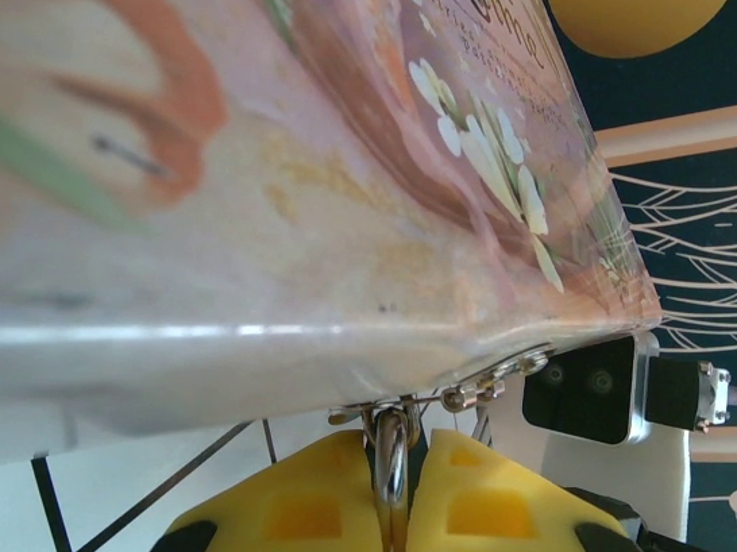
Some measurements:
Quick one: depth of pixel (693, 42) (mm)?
524 mm

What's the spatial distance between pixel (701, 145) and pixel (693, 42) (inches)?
4.1 in

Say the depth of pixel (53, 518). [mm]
151 mm

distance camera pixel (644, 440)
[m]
0.186 m

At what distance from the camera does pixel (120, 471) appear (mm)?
172 mm

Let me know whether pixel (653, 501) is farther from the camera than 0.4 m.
nope

